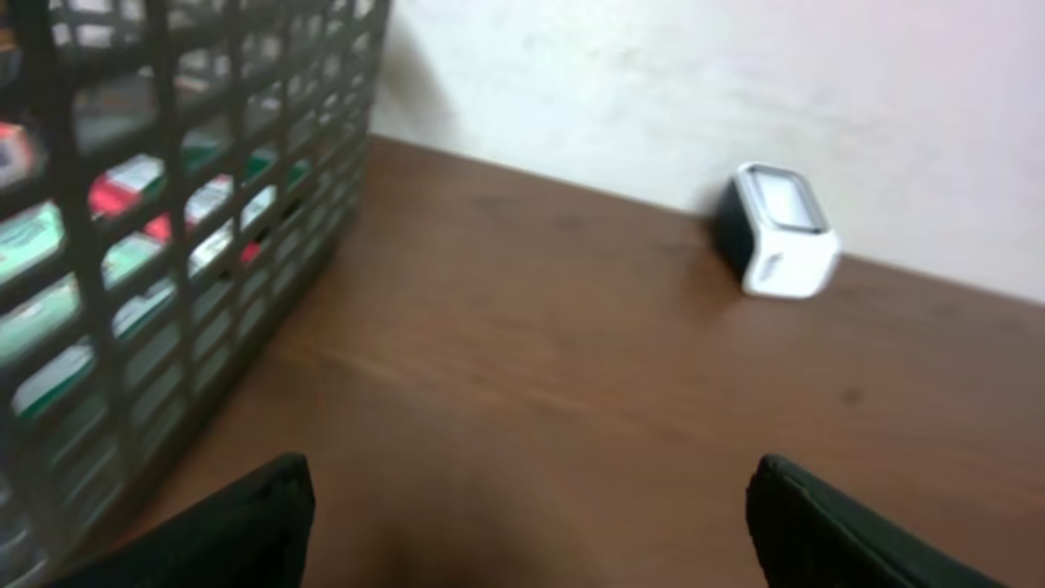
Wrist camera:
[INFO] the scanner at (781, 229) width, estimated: 10.5cm
